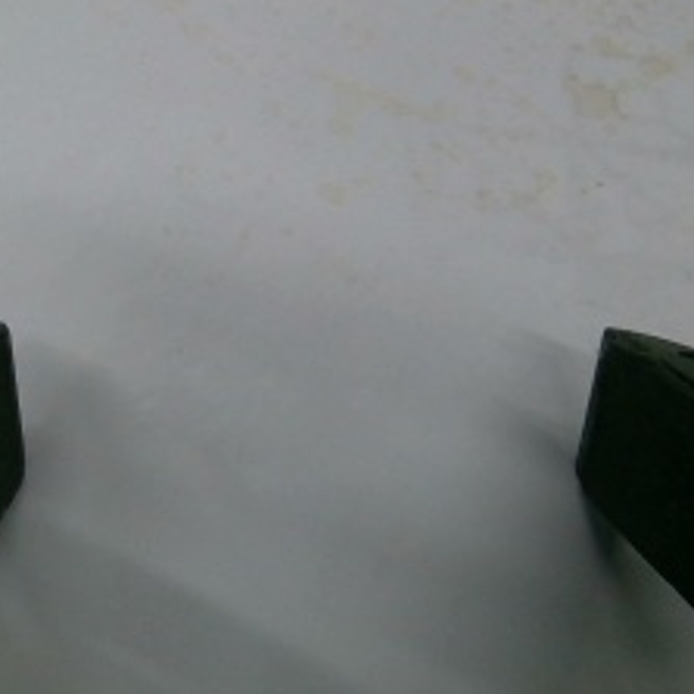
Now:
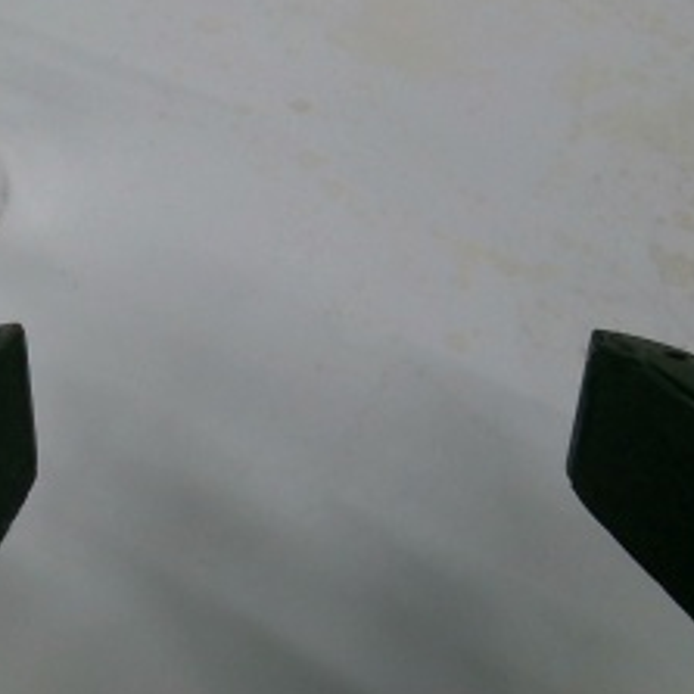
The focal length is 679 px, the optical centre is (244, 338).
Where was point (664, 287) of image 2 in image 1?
[579, 120]
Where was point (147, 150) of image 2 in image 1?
out of view
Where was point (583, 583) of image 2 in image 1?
[475, 454]
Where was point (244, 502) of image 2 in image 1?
[71, 389]
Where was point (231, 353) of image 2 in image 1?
[64, 221]
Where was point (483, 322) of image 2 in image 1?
[366, 169]
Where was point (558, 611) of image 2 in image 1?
[444, 488]
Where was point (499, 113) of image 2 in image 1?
out of view
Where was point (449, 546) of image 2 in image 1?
[317, 423]
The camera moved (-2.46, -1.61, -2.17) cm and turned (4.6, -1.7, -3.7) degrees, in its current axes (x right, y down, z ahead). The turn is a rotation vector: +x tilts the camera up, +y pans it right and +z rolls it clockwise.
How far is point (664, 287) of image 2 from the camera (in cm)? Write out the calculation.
In image 1: (579, 120)
Lens distortion: small
With the camera's turn undone = (579, 120) rotated by (-4.6, 1.7, 3.7) degrees = (609, 198)
Parallax in y = 198 − 287 = -89 px
Pixels from centre = 198 − 338 = -140 px
Depth = (focal length × move down − pixels from centre × move ahead) ÷ parallax = (679 × (-1.61) − (-140) × (-2.17)) ÷ (-89) = (-1093.19 − 303.8) ÷ (-89) = -1396.99 ÷ (-89) = 15.7 cm
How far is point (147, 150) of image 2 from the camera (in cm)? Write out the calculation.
In image 1: out of view, so can't triangulate
Depth ≈ 17.5 cm
